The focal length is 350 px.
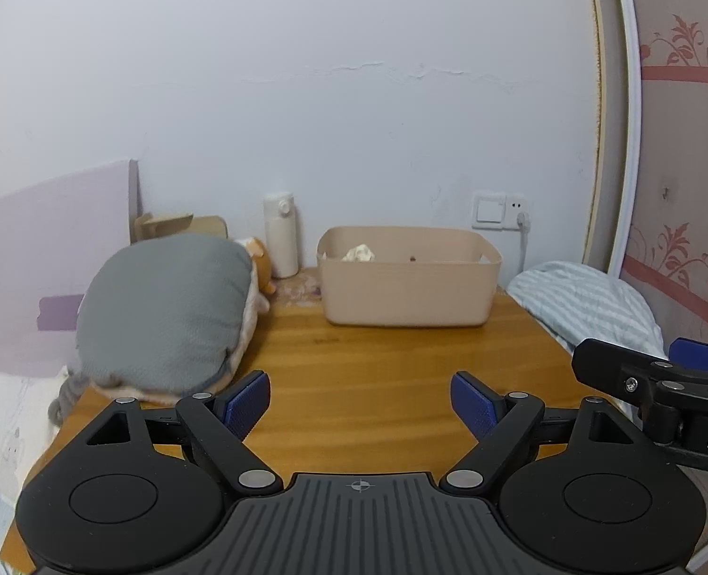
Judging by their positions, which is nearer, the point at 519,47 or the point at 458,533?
the point at 458,533

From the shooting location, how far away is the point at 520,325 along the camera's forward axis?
565 mm

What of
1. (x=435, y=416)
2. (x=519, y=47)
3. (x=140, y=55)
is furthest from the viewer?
(x=519, y=47)

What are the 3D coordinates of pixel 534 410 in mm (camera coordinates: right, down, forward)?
(51, 35, 86)

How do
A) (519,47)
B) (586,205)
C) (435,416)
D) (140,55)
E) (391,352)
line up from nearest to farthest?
1. (435,416)
2. (391,352)
3. (140,55)
4. (519,47)
5. (586,205)

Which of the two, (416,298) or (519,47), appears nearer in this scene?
(416,298)

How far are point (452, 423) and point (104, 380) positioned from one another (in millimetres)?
422

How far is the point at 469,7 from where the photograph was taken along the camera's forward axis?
59.8cm

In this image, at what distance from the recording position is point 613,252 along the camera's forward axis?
771 mm

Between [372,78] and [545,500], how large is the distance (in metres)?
0.787

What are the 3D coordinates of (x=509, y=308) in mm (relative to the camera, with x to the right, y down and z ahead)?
(294, 39, 622)

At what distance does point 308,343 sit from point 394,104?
0.534 metres

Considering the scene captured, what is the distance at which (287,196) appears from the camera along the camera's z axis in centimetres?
70.0

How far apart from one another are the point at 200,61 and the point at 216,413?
0.794 metres

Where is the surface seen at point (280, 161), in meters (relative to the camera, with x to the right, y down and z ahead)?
(-0.161, -0.274, 0.720)

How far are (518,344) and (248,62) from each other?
76.0cm

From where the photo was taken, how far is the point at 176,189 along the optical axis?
28.11 inches

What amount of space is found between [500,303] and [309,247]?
1.431ft

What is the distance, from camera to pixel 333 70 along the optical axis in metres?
0.650

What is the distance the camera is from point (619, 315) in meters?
0.509

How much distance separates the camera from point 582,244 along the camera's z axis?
0.875 m

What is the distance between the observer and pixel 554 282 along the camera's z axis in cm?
69.0

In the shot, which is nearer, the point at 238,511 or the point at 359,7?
the point at 238,511
